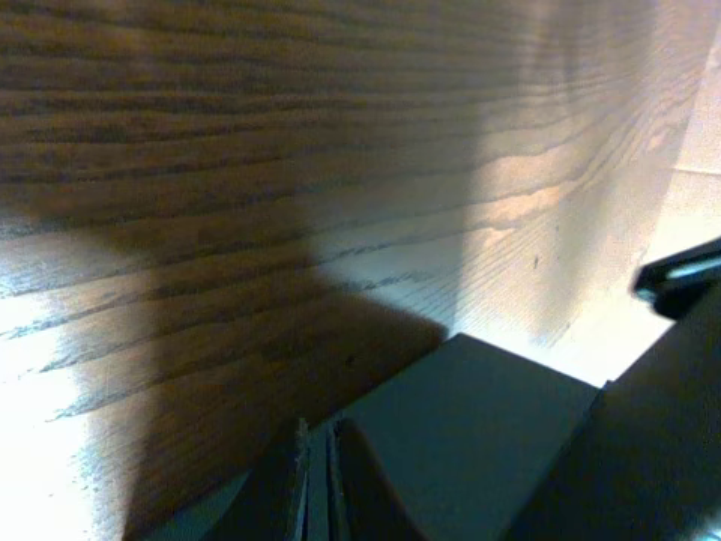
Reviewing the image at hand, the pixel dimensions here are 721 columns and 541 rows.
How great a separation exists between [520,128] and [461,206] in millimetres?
69

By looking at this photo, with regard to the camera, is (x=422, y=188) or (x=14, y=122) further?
(x=422, y=188)

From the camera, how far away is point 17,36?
0.09 meters

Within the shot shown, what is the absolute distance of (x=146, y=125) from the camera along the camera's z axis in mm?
112

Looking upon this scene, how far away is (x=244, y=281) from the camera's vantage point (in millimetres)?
151

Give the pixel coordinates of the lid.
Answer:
(497, 436)

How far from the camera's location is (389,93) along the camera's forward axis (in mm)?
182

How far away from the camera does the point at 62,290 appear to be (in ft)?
0.35

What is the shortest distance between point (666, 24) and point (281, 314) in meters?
0.51

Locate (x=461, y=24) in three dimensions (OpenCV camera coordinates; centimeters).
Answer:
(4.2, -10.3, 20.7)

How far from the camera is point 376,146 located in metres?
0.18

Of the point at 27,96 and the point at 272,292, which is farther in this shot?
the point at 272,292

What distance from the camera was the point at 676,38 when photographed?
53.3 centimetres

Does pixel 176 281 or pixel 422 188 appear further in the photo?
pixel 422 188

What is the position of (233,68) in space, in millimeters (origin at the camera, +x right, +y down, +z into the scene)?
(-34, -54, 127)

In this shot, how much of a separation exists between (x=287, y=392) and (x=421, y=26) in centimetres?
14.8

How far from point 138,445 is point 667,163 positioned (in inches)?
31.77

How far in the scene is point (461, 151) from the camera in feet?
0.78
